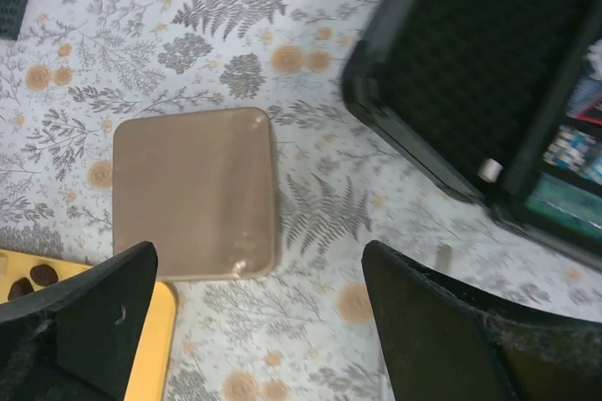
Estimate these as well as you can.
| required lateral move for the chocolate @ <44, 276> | Left |
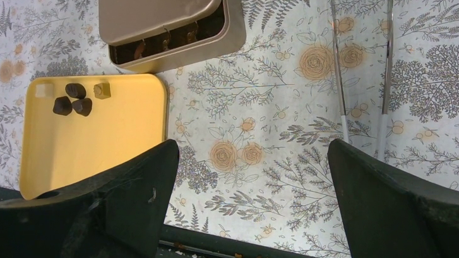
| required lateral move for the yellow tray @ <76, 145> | Left |
